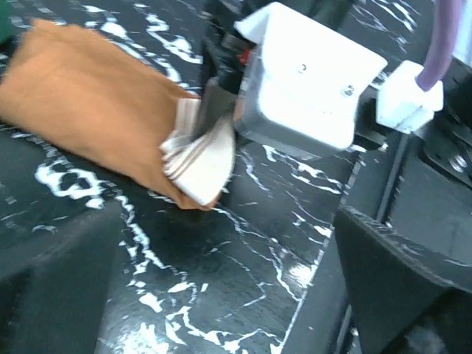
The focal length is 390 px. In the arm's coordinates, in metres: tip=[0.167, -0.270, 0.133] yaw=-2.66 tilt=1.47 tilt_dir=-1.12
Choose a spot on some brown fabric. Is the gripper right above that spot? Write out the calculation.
Brown fabric: at (70, 88)
Spot straight below the gripper: (175, 302)
Offset right in the picture ≈ -0.092 m
Offset up in the picture ≈ 0.128 m
Picture right, in the arm's axes = (cos(yaw), sin(yaw)) = (cos(-2.66), sin(-2.66)) = (-0.886, -0.463)
Picture up, in the arm's axes = (-sin(yaw), cos(yaw)) = (0.463, -0.886)
Move = offset right * picture right + offset up * picture up = -0.092 * (-0.886, -0.463) + 0.128 * (0.463, -0.886) = (0.141, -0.071) m
Target = tip + move = (0.167, -0.270) + (0.141, -0.071) = (0.308, -0.341) m
Length of the move = sqrt(0.141^2 + (-0.071)^2) = 0.158 m
Lined up (within 0.02 m)? 0.158 >= 0.02, so no
